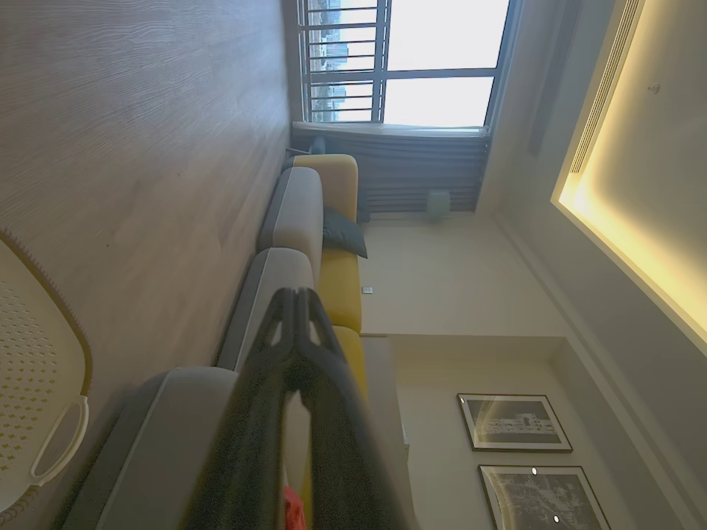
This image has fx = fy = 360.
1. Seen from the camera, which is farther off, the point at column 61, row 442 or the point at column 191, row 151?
point at column 191, row 151
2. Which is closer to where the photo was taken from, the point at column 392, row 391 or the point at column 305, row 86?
point at column 392, row 391
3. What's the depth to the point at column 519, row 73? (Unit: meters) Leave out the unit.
3.83
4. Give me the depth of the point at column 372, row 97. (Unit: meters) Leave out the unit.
4.04
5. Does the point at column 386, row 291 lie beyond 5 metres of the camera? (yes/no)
No.
